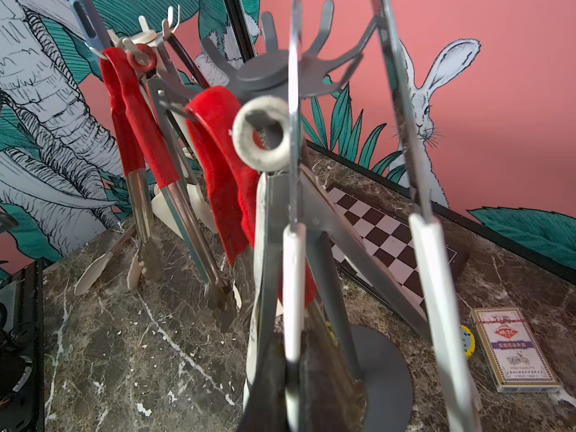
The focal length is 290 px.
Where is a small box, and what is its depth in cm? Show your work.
Position in the image: (522, 372)
Edge pixels: (487, 360), (535, 342)
Size in pixels = sqrt((535 - 487)**2 + (360 - 342)**2) = 51 px
Physical size ~ 6.4 cm
Distance from the camera = focal length * physical size / size in pixels = 290 * 6.4 / 51 = 36.4 cm
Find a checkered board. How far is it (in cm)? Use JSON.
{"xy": [383, 230], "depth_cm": 51.1}
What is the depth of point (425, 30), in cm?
44.2
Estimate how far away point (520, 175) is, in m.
0.438
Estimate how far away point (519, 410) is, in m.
0.330
